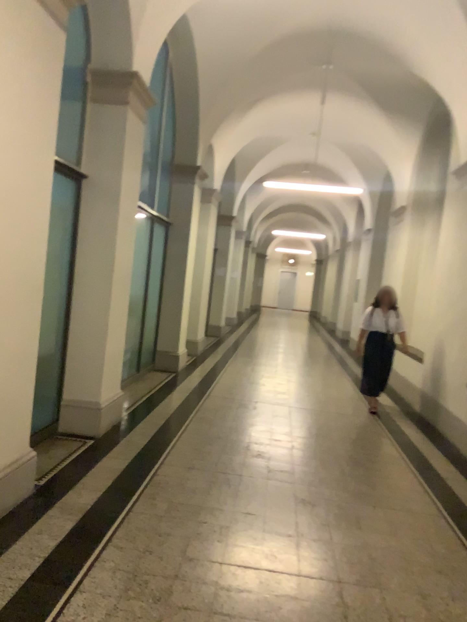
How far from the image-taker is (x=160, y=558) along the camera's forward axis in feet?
8.46

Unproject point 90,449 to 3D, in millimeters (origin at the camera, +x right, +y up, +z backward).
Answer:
(-1113, -1136, -4008)

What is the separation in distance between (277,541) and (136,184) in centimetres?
329

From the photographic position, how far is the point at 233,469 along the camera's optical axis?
154 inches

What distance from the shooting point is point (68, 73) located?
419 centimetres

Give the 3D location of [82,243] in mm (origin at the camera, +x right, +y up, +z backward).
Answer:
(-1269, 519, -4344)

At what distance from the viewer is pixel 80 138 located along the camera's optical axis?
14.1ft

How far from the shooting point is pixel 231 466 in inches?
156

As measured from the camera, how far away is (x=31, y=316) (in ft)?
9.76

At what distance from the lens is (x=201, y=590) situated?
237 cm

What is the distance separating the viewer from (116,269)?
4.39 m

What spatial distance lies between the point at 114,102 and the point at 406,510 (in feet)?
12.7

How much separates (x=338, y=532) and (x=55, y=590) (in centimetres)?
162

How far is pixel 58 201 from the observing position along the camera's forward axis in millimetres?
4273

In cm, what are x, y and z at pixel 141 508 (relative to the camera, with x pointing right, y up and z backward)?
(-55, -123, -311)

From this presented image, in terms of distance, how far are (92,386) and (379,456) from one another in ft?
8.41

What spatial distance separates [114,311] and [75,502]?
1.78 meters

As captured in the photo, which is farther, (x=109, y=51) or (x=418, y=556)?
(x=109, y=51)

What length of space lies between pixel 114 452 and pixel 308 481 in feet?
4.91

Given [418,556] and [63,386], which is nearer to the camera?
[418,556]
